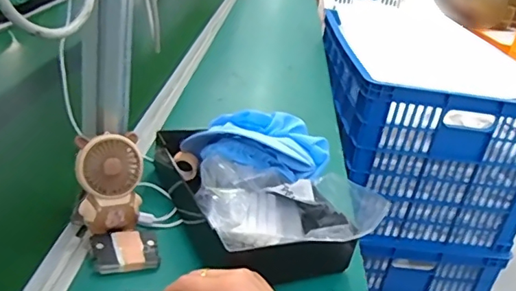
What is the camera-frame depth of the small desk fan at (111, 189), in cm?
55.9
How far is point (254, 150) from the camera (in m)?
0.620
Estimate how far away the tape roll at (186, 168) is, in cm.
67.4
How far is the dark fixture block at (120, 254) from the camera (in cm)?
54.5
